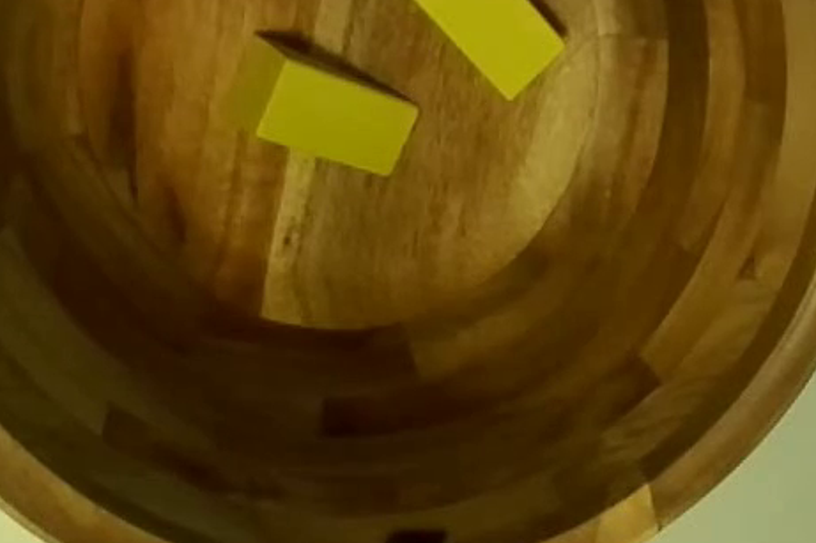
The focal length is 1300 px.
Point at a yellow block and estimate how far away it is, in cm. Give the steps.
Position in the image: (333, 121)
Endpoints: (237, 76), (401, 151)
Size in pixels = √((401 − 237)² + (151 − 76)²) = 180 px
Real size ≈ 6.4 cm
Distance from the camera = focal length × real size / size in pixels = 1300 × 6.4 / 180 = 46.2 cm
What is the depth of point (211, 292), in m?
0.482
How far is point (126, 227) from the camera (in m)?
0.460
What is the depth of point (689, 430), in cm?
44.0
